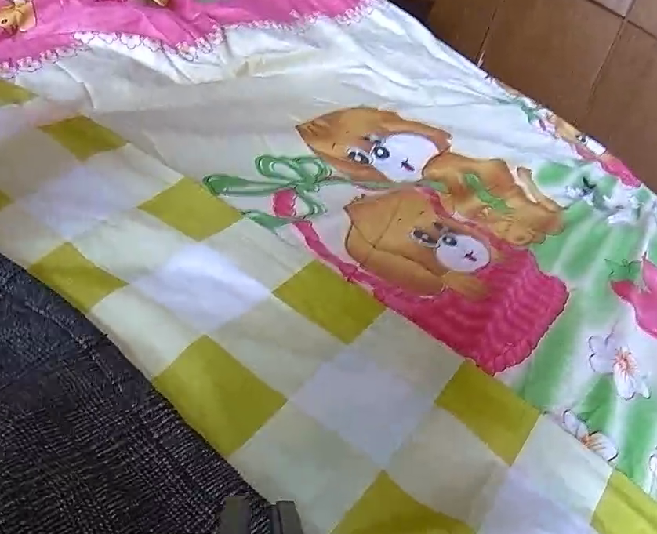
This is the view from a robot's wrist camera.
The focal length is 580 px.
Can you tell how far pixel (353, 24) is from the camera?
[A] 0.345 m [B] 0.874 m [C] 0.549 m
B

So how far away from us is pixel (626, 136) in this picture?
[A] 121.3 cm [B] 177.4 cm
B

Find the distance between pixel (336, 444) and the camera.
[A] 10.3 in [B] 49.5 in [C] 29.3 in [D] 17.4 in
A

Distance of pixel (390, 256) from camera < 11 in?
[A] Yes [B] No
B

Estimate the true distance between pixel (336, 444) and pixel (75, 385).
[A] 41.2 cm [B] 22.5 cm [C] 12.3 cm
C

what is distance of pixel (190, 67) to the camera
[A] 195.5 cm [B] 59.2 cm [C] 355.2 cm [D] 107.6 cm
B

